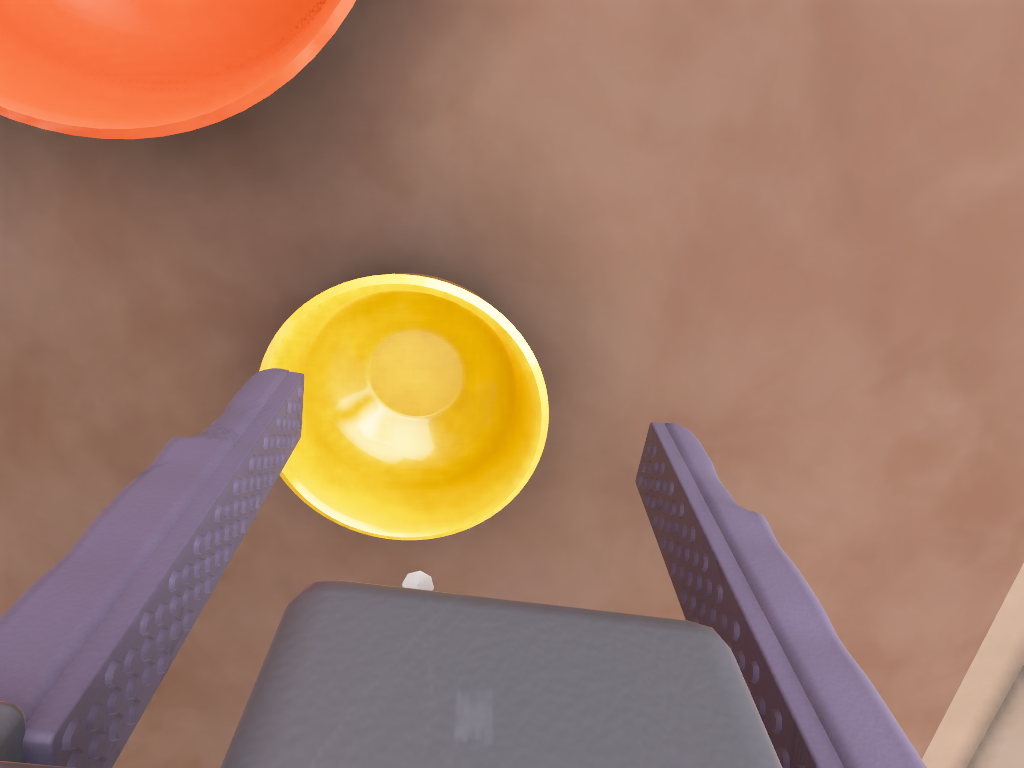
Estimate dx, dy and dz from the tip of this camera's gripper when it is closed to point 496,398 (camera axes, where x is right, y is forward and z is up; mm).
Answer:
(4, 42, 6)

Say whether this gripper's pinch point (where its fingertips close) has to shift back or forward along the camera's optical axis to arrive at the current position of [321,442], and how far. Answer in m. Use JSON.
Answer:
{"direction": "forward", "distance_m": 0.036}

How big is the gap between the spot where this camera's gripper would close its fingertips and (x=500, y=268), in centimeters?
6.0

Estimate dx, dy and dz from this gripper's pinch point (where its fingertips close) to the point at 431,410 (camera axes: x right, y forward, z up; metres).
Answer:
(-0.016, 0.049, 0.003)

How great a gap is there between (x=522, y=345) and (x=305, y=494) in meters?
0.072

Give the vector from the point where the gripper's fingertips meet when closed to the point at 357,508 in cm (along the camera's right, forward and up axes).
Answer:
(-3.5, 3.0, -2.4)

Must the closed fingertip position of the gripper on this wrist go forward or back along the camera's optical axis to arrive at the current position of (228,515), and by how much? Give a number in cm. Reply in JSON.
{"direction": "back", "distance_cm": 5.3}

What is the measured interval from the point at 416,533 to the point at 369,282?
0.236 ft

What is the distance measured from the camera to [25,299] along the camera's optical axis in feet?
0.684

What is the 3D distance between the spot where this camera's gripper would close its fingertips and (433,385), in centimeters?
5.0

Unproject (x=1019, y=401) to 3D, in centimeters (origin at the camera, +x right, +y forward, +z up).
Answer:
(16.5, 22.9, -0.6)

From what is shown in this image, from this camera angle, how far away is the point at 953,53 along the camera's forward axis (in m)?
0.189

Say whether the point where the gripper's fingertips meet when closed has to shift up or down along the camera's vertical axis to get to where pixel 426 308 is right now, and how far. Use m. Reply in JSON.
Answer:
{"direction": "up", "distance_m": 0.032}

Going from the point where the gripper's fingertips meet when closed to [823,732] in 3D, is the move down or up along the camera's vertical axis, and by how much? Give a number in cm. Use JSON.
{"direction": "down", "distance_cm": 3.2}

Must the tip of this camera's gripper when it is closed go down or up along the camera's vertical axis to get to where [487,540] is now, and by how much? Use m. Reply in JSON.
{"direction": "down", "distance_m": 0.043}

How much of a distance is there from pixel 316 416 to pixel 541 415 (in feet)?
0.223

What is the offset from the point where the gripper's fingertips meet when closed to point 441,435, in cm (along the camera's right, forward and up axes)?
(-1.3, 4.9, -0.5)

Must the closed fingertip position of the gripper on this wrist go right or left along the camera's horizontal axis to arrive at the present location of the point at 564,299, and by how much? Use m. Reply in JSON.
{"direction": "right", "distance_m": 0.024}

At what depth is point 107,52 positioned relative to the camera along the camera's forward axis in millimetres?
165

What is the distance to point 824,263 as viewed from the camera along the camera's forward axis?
210 millimetres
